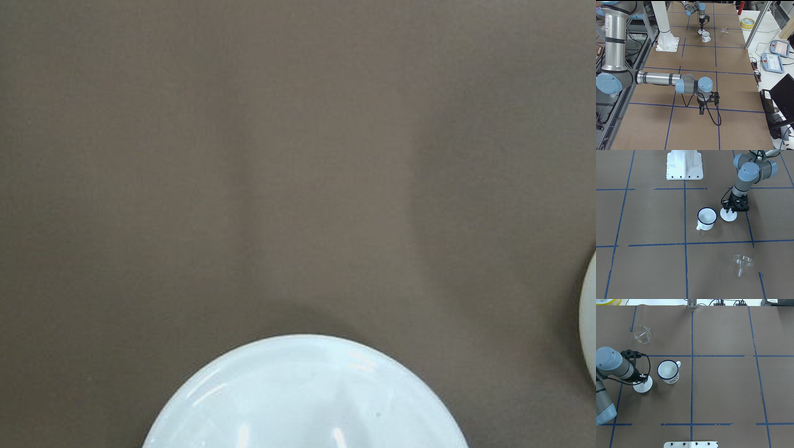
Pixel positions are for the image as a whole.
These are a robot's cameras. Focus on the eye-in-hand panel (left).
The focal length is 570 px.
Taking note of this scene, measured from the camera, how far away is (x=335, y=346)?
17.7 centimetres

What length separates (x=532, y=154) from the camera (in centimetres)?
20.6

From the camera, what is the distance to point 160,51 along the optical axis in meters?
0.20

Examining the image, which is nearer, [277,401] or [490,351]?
[277,401]

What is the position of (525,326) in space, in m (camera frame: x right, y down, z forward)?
(0.080, 0.036, 0.203)

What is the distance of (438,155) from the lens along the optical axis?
0.668 feet

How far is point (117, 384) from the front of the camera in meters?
0.19

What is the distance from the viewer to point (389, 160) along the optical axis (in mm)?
203

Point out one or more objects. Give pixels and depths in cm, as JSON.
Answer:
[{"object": "lid", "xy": [234, 430], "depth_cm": 17.6}]

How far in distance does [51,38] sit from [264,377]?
13.9 centimetres

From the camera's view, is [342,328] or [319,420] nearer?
[319,420]

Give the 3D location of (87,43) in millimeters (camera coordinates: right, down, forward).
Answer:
(-74, -64, 199)

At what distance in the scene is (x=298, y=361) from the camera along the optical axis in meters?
0.18

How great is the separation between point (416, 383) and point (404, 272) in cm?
4.0

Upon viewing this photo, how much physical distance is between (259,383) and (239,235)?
0.05 meters

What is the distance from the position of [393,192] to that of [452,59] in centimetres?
5.2

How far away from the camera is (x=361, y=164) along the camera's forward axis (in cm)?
20.2
